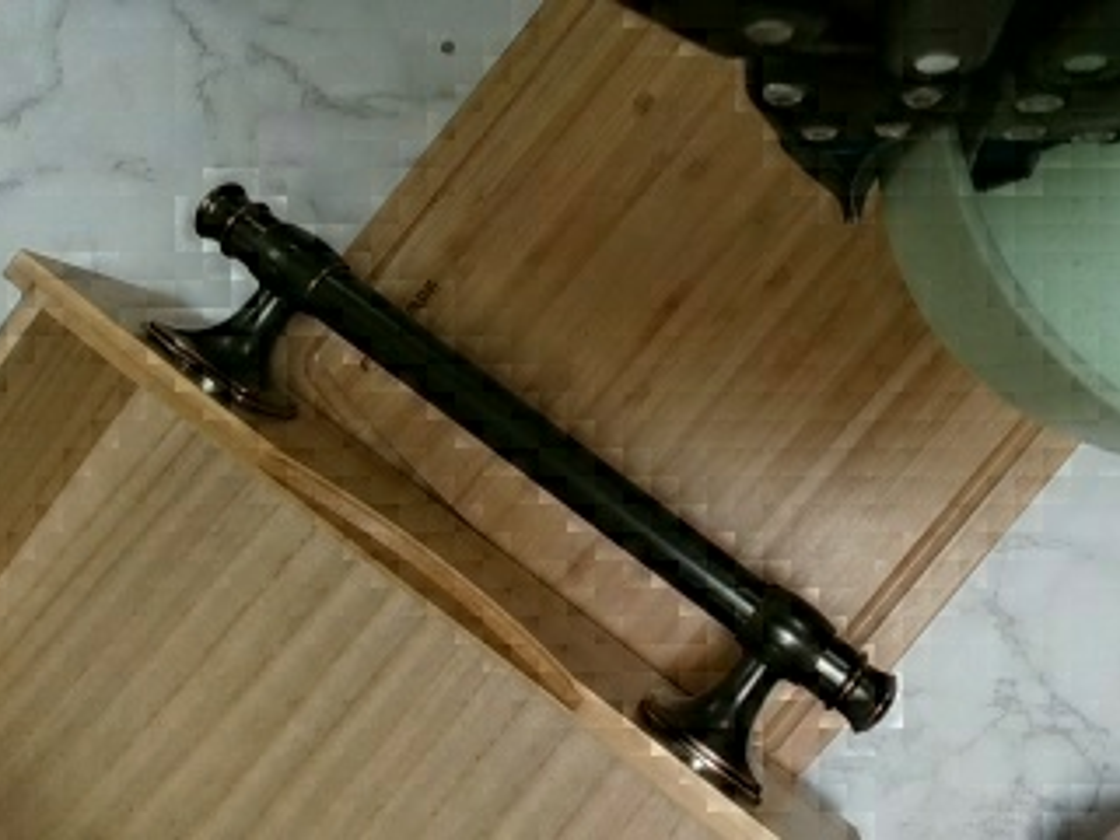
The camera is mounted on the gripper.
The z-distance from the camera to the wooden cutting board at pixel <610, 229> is 470 millimeters.
